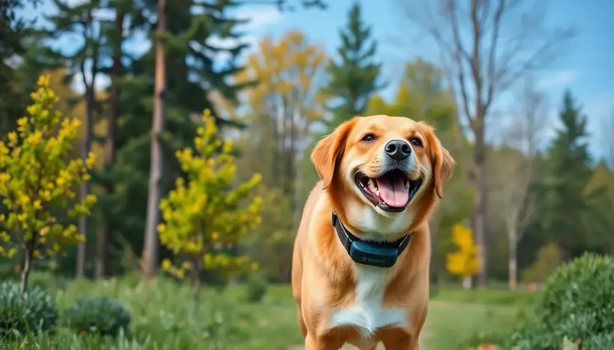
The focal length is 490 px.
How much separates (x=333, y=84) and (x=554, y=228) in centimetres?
1533

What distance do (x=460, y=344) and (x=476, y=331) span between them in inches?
32.5

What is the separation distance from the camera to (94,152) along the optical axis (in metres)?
17.6

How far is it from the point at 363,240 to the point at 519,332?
3057mm

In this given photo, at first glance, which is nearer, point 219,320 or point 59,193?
point 59,193

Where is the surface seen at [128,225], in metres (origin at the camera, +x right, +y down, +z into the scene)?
(-5.22, 1.49, 14.49)

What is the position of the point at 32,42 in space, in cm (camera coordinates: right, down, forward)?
(-536, -259, 965)

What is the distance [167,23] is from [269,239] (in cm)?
1215

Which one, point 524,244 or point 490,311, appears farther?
point 524,244

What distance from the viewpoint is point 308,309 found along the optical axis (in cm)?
303

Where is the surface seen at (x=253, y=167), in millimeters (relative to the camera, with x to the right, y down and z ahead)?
(-2959, -445, 27562)

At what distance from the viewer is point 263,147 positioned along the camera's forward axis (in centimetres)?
2722

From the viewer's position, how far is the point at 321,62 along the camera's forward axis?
23688mm

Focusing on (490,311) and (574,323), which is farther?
(490,311)

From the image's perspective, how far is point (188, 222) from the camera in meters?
7.95

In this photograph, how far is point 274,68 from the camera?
78.4 feet

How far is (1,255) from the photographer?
497cm

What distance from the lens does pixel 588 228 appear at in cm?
2595

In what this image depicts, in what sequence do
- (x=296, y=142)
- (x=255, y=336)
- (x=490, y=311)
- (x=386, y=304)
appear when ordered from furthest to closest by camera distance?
(x=296, y=142) → (x=490, y=311) → (x=255, y=336) → (x=386, y=304)

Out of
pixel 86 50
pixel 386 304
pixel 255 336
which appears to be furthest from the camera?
pixel 86 50

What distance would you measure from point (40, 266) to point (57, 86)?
523 centimetres

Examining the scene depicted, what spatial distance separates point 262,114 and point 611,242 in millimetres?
18819

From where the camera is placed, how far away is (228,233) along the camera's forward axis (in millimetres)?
8273
